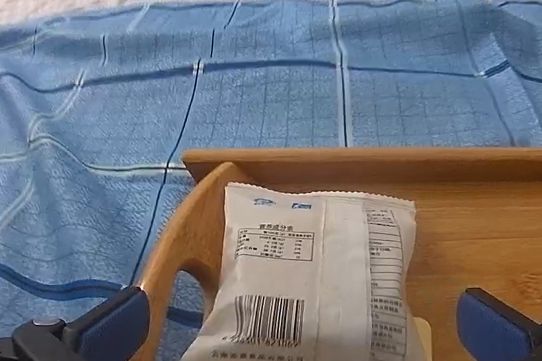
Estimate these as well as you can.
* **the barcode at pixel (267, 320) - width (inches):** 1
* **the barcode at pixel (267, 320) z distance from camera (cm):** 17
